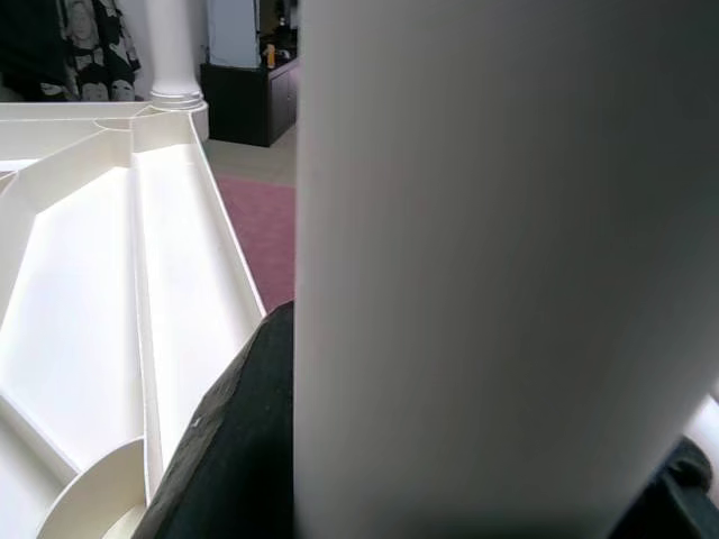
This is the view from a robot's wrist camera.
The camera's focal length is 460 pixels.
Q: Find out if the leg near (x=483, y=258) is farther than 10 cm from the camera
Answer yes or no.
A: No.
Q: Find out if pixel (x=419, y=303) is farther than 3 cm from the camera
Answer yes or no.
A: Yes.
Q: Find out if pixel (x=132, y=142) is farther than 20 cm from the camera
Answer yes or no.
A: Yes.
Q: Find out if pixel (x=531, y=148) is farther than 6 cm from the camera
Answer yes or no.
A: No.
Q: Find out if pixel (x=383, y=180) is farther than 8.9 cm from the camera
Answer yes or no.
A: No.
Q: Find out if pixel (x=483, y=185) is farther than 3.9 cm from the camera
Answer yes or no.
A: Yes.
